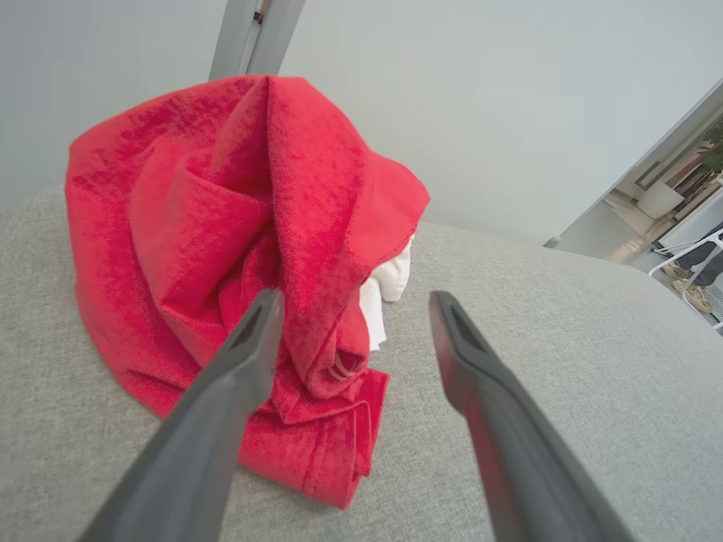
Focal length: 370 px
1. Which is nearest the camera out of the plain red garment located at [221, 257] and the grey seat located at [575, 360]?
the plain red garment
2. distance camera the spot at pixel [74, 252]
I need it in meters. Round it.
0.16 metres
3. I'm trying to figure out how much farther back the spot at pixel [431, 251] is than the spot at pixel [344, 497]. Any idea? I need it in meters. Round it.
0.20 metres
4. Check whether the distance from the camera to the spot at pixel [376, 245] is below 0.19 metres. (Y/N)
Y
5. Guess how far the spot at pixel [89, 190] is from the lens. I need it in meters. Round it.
0.17 metres
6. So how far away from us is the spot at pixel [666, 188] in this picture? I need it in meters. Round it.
3.59 metres
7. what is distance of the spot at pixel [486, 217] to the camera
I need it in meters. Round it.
0.89 metres
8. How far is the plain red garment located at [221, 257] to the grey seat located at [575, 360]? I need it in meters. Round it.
0.30 metres
